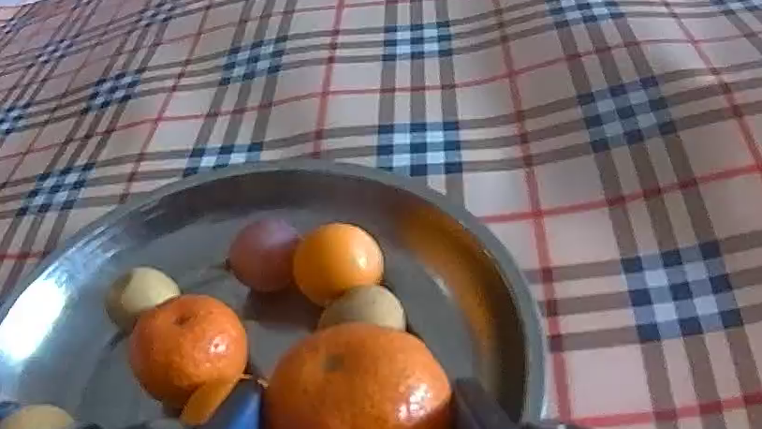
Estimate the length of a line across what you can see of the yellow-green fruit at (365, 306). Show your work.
Real size ~ 2.6 cm
Endpoints: (328, 306), (403, 308)
Size in the image = sqrt((403 - 328)**2 + (308 - 306)**2) = 75 px
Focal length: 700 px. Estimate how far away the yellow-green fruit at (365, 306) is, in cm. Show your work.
Depth = focal length * real size / size in the image = 700 * 2.6 / 75 = 24.3 cm
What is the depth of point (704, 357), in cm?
22.2
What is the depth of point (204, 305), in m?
0.245
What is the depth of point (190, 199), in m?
0.302
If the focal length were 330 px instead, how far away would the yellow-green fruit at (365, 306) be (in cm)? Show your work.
Depth = focal length * real size / size in the image = 330 * 2.6 / 75 = 11.4 cm
